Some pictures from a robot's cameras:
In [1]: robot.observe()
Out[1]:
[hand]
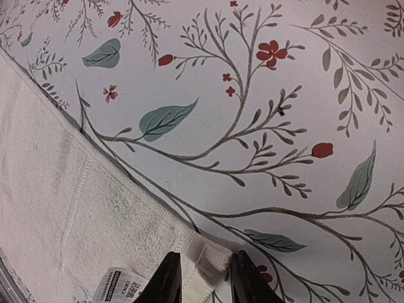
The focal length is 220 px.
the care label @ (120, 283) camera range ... 11.0 centimeters
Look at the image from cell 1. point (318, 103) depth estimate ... 8.0 centimeters
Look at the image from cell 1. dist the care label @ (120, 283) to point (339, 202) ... 13.0 centimeters
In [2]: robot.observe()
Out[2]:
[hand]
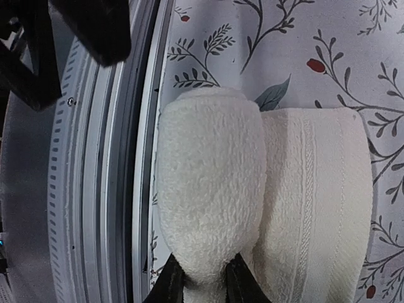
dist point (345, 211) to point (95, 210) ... 18.2 centimeters
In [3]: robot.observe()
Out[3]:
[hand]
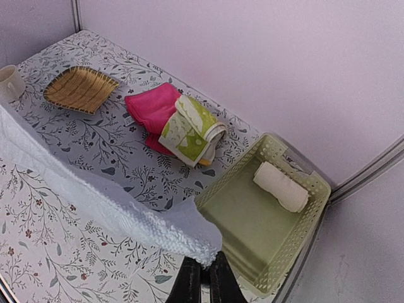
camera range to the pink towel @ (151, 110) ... 52.6 centimeters
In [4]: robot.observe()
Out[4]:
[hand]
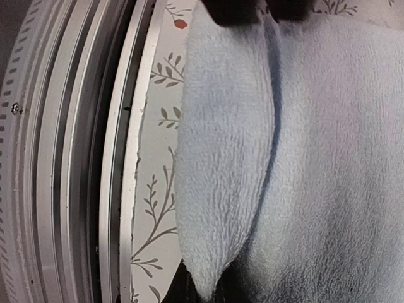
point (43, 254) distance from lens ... 12.3 centimeters
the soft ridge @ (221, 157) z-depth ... 8.8 centimeters
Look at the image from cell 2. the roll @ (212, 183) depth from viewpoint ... 7.3 centimeters
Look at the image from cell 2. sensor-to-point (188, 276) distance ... 7.5 centimeters
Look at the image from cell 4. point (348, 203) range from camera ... 8.2 centimeters
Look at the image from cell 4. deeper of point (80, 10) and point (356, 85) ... point (80, 10)
